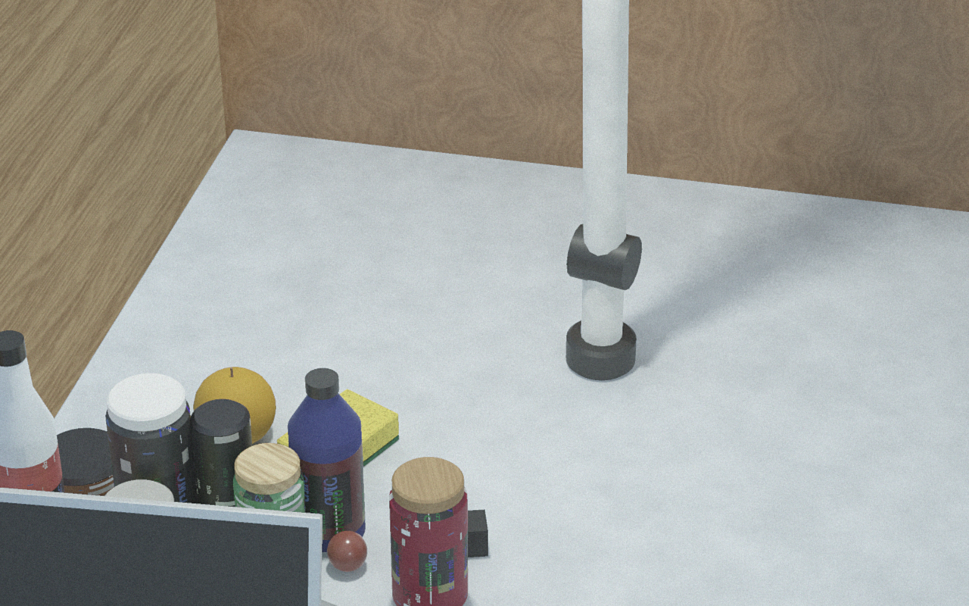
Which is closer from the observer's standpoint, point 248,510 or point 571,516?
point 248,510

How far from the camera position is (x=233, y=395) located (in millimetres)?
2031

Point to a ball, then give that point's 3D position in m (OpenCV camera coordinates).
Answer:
(347,551), at (-0.122, 0.221, 1.906)

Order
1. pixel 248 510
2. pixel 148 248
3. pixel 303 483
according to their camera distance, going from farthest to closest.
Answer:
1. pixel 148 248
2. pixel 303 483
3. pixel 248 510

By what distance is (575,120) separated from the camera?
97.16 inches

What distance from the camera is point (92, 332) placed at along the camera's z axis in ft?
11.613

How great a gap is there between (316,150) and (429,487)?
813 millimetres

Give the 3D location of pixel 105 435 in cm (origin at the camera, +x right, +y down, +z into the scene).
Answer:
(-36.0, 12.6, 203.5)

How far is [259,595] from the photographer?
1.703 m

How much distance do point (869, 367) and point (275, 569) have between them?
0.756m

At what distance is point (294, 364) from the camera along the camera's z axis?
86.07 inches

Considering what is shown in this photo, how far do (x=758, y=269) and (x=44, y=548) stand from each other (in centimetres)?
92.7

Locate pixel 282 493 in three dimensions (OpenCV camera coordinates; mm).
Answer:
(-175, 165, 1859)

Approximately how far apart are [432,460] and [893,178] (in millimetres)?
817

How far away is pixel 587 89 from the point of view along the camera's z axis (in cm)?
198.0

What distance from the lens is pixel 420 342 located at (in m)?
2.219

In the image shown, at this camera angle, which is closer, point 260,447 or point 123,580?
point 123,580

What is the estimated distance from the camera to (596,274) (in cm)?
209.8
